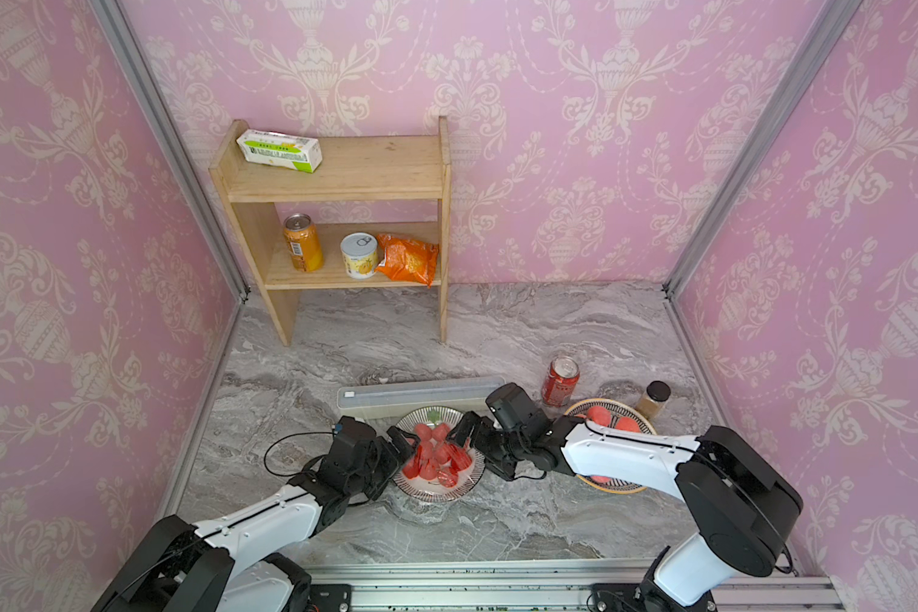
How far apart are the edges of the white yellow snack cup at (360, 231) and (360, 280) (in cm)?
10.3
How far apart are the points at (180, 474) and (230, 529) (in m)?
0.57
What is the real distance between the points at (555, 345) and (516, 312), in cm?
13.7
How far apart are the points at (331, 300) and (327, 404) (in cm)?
32.1
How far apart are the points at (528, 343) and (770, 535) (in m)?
0.69
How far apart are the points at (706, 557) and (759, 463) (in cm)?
14.1
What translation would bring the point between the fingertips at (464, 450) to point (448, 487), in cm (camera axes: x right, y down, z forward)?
-3.4, 6.0, -3.8
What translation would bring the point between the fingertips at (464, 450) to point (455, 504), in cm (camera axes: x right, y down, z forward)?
-2.1, 9.5, -2.9
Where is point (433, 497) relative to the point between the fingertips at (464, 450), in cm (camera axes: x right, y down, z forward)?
-6.2, 7.5, -4.6
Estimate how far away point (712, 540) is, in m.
0.48
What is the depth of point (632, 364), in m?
1.07
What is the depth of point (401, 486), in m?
0.86
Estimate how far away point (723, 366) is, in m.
1.06
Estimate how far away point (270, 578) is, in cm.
61.9
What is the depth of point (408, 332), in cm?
113.6
